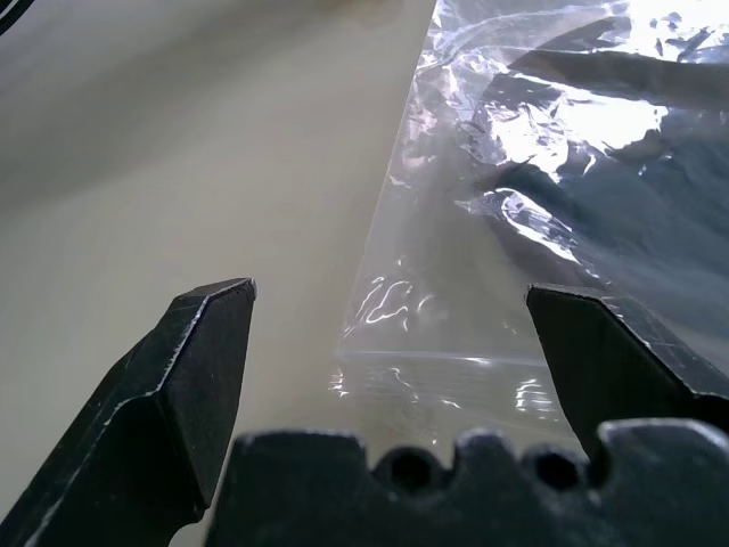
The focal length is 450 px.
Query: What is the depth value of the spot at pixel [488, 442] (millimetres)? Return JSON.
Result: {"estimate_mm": 56}
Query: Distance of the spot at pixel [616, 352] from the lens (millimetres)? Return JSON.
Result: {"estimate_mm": 70}
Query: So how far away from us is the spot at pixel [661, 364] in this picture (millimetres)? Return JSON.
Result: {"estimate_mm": 62}
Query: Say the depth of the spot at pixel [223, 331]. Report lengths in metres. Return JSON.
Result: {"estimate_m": 0.081}
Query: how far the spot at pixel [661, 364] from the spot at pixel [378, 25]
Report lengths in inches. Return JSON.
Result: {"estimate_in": 11.6}
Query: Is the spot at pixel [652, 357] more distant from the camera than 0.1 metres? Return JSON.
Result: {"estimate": false}
